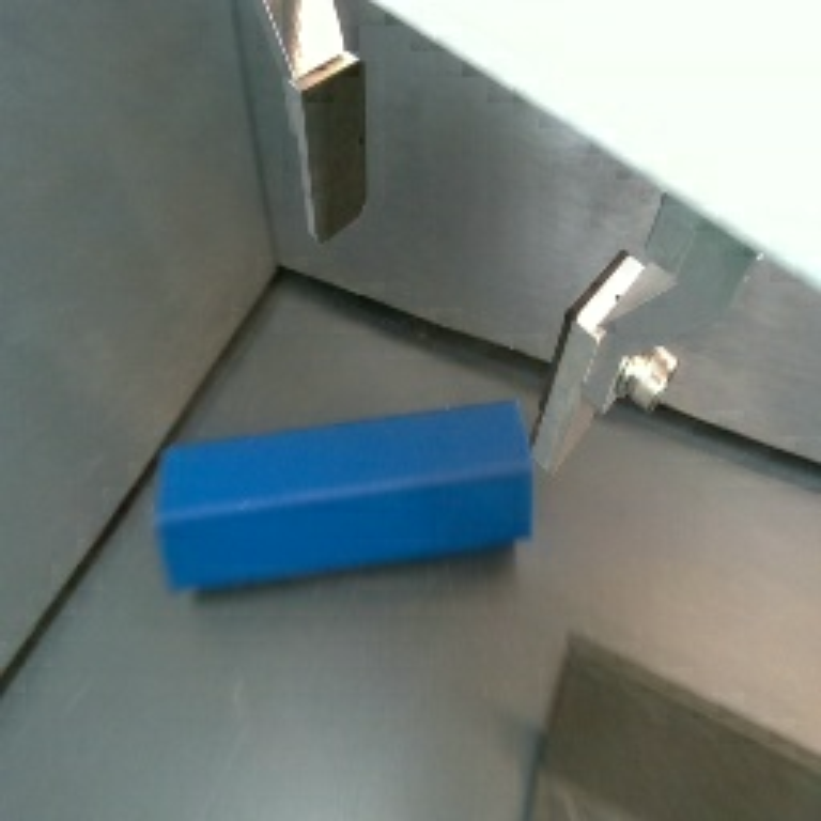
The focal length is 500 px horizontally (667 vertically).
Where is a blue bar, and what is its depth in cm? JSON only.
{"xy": [460, 479], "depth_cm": 19.9}
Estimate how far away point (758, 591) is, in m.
0.220
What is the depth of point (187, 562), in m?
0.200
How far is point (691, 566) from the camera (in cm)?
22.6
